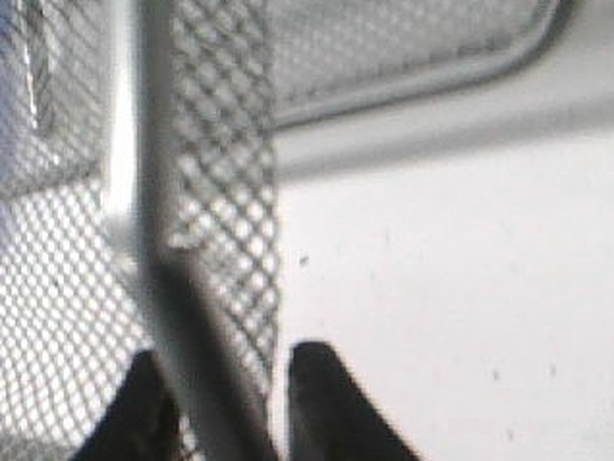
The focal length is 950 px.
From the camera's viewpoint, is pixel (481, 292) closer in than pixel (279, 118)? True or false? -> True
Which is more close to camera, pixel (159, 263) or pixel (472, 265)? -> Pixel (159, 263)
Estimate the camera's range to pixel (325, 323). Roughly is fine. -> 23 centimeters
